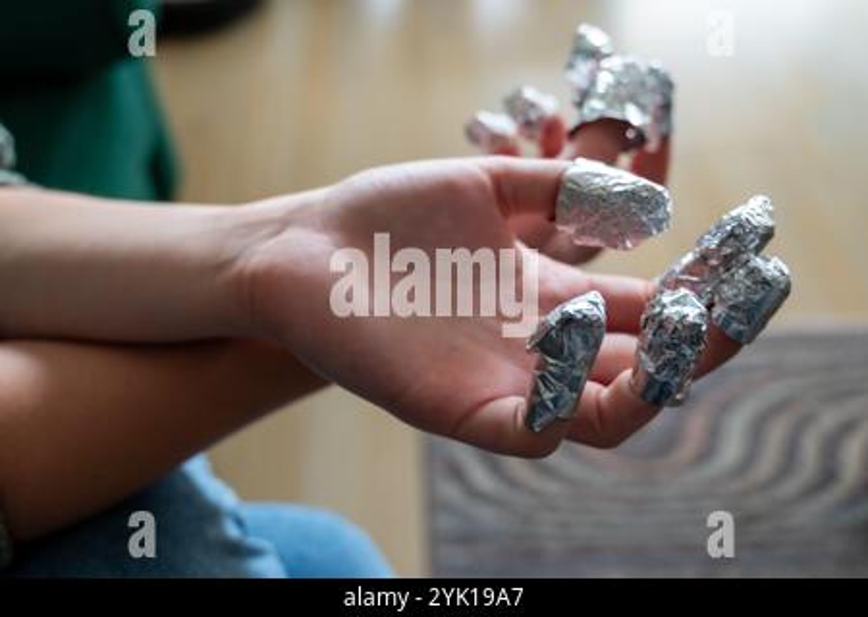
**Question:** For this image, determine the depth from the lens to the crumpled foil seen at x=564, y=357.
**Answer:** Maybe 18.5 in.

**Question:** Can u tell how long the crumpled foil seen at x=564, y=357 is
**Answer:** Around 1.8 in long.

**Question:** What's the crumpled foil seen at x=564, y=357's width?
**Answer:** It measures about 0.8 in.

